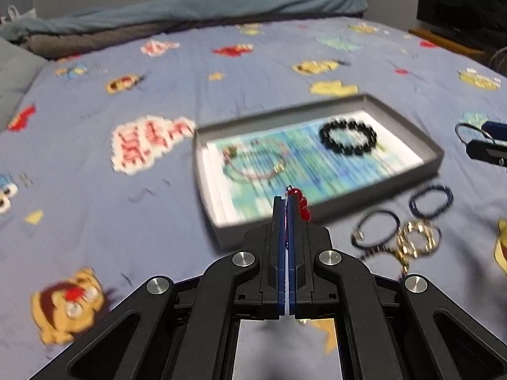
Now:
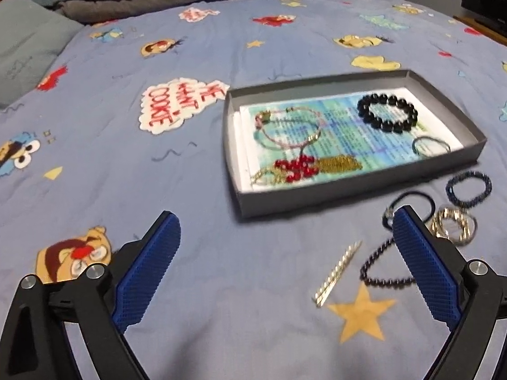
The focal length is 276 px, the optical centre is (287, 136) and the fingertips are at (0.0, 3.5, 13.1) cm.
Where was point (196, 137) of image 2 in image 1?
[168, 175]
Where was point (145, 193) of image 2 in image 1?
[126, 233]
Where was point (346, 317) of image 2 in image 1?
[328, 330]
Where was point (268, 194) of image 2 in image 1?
[242, 225]
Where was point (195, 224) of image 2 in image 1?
[177, 260]
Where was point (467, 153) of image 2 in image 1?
[427, 167]
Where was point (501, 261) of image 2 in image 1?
[467, 265]
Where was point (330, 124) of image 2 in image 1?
[293, 153]
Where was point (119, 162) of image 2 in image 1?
[97, 203]
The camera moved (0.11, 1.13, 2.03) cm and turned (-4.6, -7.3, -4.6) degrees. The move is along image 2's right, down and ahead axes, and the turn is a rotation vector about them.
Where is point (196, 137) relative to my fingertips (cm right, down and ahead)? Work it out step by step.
Match in image 1: (168, 175)
Lens distortion: too large to triangulate
Depth by eye: about 33.4 cm
Right of the camera: about -11.5 cm
Down from the camera: about 0.0 cm
Offset = (right, down, depth) - fingertips = (-11.5, 0.0, 33.4) - (0.0, 3.5, 13.1) = (-11.5, -3.5, 20.3) cm
Is that point where the fingertips would close? no
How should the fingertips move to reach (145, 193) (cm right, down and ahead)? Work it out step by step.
Match in image 1: (126, 233)
Lens distortion: too large to triangulate
Depth by eye: about 26.1 cm
Right of the camera: about -15.0 cm
Down from the camera: about 6.0 cm
Offset = (right, down, depth) - fingertips = (-15.0, 6.0, 26.1) - (0.0, 3.5, 13.1) = (-15.0, 2.5, 13.0) cm
Is that point where the fingertips would close? no
